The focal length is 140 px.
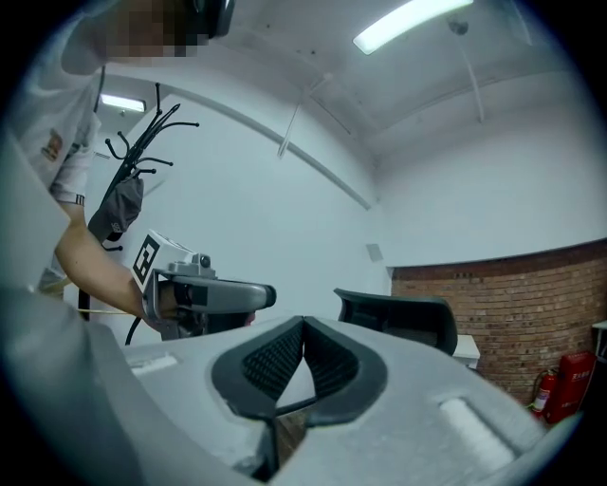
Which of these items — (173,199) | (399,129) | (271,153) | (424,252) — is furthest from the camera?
(399,129)

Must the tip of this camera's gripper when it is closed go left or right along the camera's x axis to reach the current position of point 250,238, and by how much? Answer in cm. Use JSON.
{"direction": "left", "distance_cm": 33.6}

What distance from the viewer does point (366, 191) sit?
1760 mm

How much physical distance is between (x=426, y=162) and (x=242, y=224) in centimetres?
231.8

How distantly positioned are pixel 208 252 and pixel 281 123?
49.55 inches

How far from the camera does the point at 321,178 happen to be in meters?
1.359

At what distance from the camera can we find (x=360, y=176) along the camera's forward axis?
5.721 ft

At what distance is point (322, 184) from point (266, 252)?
89.2 cm

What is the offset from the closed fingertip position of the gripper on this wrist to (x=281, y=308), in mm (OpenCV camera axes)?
(-154, 401, 828)

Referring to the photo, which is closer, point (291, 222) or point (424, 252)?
point (291, 222)

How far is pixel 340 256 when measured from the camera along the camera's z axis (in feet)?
4.453

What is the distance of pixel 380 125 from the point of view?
1.568m

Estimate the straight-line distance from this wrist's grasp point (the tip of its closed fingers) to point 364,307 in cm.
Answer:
25.5

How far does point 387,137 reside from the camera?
169.1 cm

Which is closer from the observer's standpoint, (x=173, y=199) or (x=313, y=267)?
(x=173, y=199)

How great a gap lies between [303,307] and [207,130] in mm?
1508

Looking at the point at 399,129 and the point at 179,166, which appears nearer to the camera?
the point at 179,166

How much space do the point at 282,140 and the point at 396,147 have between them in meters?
1.899

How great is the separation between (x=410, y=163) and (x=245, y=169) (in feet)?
7.056

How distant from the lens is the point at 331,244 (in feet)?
4.292

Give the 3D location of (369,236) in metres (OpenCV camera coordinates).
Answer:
(0.814, -0.081, 1.711)

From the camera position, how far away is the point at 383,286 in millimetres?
1514

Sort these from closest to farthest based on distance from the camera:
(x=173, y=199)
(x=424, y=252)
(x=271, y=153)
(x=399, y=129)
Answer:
1. (x=173, y=199)
2. (x=271, y=153)
3. (x=424, y=252)
4. (x=399, y=129)

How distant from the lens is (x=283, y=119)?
1.111m

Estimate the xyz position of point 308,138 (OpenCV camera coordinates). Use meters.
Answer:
(0.042, -1.069, 1.269)

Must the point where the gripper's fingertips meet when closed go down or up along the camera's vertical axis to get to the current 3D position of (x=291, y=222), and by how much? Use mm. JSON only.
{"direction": "up", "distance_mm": 211}

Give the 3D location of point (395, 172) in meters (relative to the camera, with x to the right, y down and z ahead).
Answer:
(1.354, -1.052, 1.791)
